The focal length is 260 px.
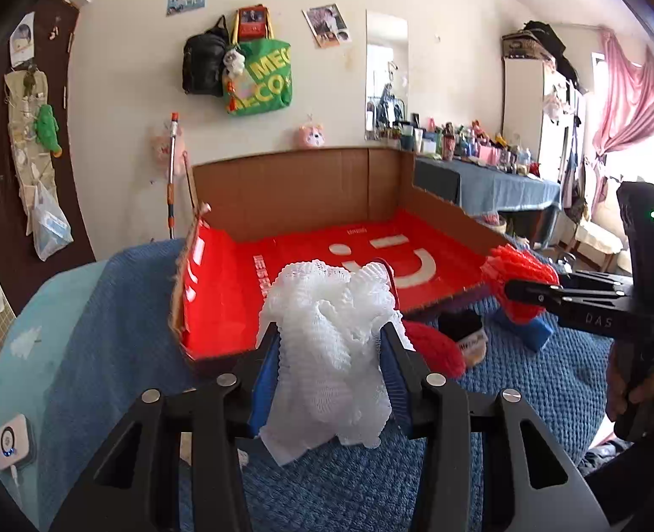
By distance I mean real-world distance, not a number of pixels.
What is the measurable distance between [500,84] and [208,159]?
228.9 centimetres

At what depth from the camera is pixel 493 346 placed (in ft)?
0.71

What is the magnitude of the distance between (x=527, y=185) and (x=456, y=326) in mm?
1432

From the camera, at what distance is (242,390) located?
0.07 meters

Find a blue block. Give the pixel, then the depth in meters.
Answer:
[536, 331], 0.209 meters

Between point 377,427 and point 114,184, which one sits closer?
point 377,427

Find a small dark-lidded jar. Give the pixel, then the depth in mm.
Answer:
(463, 335), 205 mm

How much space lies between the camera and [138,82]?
0.81m

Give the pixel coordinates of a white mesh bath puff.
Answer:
(328, 327)

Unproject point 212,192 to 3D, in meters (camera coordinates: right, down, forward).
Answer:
(-0.171, -0.109, 0.354)

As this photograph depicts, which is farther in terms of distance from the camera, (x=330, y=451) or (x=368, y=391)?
(x=330, y=451)

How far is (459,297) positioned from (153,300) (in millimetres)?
353

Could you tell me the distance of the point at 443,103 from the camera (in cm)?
141.5

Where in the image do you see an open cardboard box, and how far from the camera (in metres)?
(332, 191), 0.419 metres

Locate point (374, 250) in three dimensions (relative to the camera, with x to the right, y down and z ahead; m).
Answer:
(0.071, -0.022, 0.385)

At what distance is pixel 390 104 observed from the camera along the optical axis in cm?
133.0

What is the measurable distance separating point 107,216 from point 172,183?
1.770ft

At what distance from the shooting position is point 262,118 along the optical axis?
115.9cm

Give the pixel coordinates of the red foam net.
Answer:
(519, 271)

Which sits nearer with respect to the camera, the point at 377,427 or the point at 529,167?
the point at 377,427

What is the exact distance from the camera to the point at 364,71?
46.41 inches

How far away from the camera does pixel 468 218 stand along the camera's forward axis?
0.32 m
